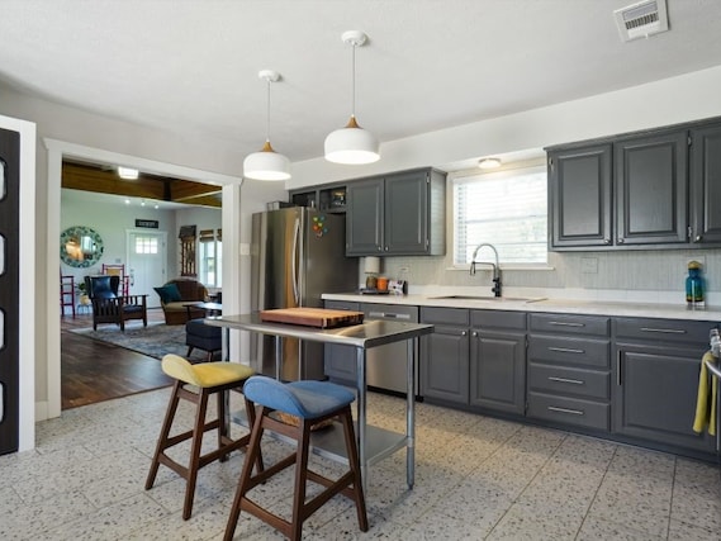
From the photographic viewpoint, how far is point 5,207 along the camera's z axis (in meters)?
2.61

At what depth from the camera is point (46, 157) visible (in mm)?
3295

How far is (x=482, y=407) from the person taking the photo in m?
3.32

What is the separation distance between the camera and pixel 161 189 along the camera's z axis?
822 centimetres

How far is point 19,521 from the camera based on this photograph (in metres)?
1.95

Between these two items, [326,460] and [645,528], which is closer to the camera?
[645,528]

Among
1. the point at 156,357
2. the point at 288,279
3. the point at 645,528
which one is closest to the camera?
the point at 645,528

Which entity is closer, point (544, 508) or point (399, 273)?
point (544, 508)

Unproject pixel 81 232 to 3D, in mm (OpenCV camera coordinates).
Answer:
(-6394, -870, 9915)

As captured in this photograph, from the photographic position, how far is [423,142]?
403 centimetres

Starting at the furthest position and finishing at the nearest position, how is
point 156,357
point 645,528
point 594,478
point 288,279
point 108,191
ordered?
point 108,191 → point 156,357 → point 288,279 → point 594,478 → point 645,528

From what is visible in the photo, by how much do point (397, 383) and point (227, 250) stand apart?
7.46ft

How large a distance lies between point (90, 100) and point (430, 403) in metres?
3.60

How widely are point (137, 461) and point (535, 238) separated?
3375 millimetres

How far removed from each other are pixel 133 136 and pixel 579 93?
12.0ft

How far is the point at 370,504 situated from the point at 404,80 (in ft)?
8.40

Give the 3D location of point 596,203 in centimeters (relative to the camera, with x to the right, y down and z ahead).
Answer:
(171, -49, 310)

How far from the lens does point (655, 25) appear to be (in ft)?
7.28

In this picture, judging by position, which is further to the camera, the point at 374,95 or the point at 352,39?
the point at 374,95

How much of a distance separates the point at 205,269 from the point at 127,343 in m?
4.80

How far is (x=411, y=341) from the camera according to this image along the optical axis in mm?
2199

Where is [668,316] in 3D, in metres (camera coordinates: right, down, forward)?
(1.85, 0.27, 2.56)

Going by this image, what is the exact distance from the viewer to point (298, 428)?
1.75 metres
